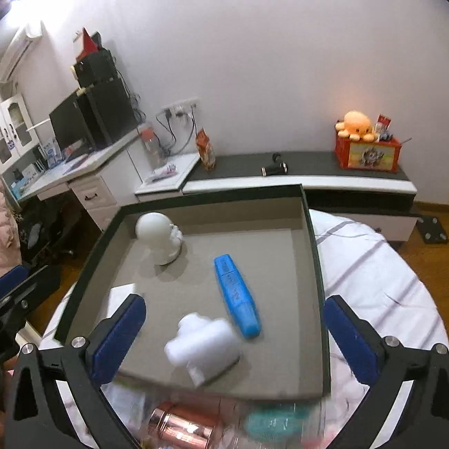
Operator: Which of the two, the round bench @ [375, 269] or the white round-headed figurine @ [159, 238], is further from the camera?
Robot: the white round-headed figurine
Operator: I need the width of the blue marker @ [237, 296]. Use m. A rough figure will do.
Robot: 0.03 m
Operator: What is the depth value of the blue marker @ [237, 296], in m? A rough figure will do.
Robot: 0.21 m
